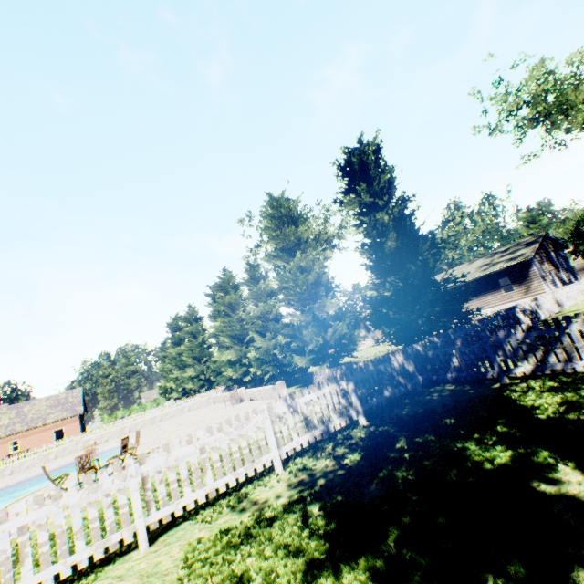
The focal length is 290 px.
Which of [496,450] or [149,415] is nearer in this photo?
[496,450]

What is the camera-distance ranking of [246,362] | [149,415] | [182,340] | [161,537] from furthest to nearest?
[182,340], [149,415], [246,362], [161,537]

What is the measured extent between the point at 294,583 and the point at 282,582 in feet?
0.46

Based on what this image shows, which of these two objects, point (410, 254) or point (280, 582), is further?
point (410, 254)

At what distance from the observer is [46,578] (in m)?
4.22

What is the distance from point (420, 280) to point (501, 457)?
32.9 ft

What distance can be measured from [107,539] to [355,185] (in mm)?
15747

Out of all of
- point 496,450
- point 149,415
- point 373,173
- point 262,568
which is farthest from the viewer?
point 149,415

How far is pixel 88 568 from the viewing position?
4695 millimetres

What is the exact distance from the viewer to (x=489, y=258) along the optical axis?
31375mm

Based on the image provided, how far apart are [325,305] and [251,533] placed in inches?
569

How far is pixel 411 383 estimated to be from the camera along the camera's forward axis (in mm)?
9211

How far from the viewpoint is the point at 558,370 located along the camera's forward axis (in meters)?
6.71

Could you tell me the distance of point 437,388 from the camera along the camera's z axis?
921cm

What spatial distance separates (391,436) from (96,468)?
1094 centimetres

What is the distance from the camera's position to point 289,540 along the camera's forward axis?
12.2ft

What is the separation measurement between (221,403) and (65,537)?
2300cm

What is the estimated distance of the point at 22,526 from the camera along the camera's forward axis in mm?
4273

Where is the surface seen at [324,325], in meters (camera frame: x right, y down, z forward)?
(2.10, 2.16, 18.95)

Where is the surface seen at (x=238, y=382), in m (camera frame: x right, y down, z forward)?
(-4.89, 8.32, 26.77)

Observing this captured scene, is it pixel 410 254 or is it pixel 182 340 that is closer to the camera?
pixel 410 254

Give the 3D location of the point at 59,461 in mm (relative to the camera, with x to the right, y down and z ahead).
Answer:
(-16416, 11965, 20641)

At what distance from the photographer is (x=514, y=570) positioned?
2502 millimetres
